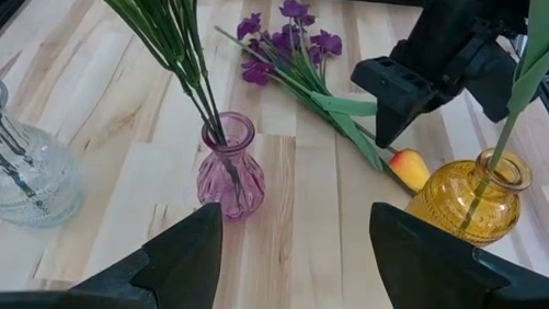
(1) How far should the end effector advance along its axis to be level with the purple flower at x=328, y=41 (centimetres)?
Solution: Approximately 41.8cm.
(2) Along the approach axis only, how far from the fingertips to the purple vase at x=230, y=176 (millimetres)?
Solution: Approximately 166mm.
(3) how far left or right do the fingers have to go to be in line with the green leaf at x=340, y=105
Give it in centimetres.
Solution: 7.1cm right.
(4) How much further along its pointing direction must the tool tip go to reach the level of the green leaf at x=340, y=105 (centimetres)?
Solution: Approximately 28.7cm.
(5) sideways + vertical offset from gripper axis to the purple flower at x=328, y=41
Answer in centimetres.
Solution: 7.6cm right; 4.2cm up.
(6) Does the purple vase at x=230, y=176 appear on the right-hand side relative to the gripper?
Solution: No.
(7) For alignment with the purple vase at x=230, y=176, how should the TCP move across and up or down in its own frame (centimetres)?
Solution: 3.8cm left; 5.5cm down.
